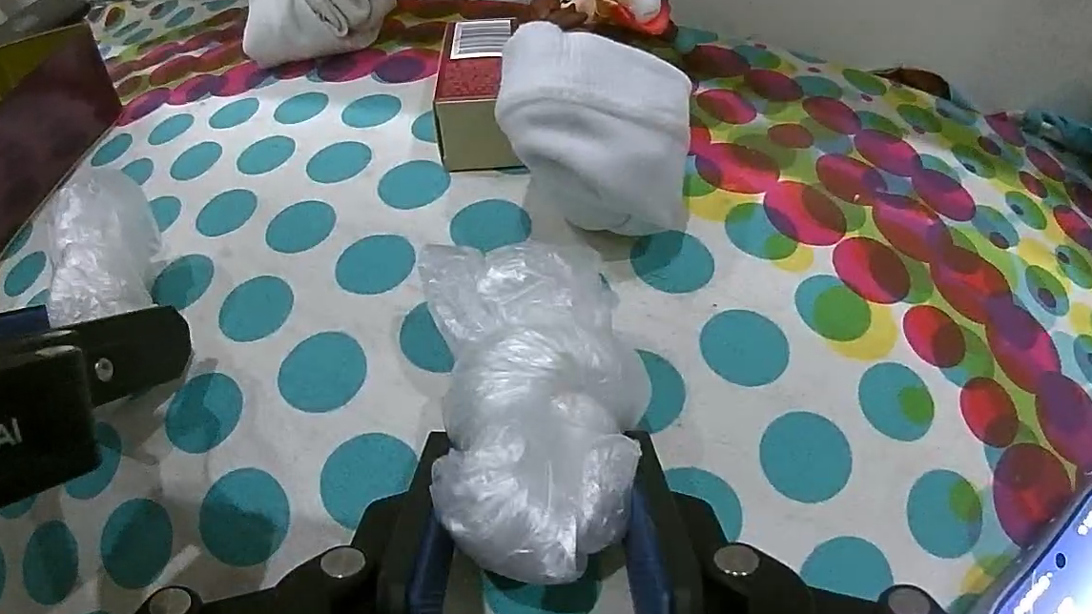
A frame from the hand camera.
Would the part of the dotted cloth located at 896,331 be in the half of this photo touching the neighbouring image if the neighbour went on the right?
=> yes
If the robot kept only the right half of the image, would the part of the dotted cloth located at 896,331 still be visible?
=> yes
